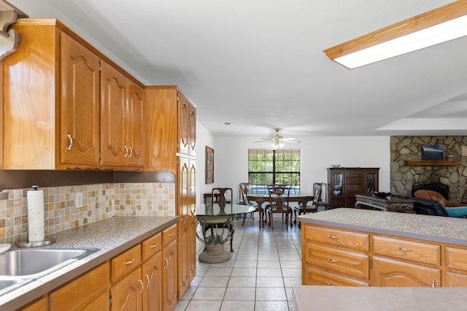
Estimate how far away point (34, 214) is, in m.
1.447
